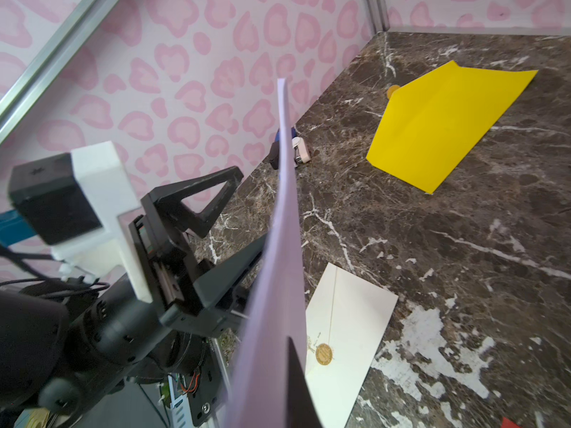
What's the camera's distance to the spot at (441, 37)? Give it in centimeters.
The depth is 49 cm.
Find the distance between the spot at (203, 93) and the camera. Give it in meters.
Depth: 0.52 m.
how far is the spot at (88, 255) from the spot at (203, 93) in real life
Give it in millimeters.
My estimate is 490 mm.
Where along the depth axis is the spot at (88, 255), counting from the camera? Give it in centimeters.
12 cm, roughly.
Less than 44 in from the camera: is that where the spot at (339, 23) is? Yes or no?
yes
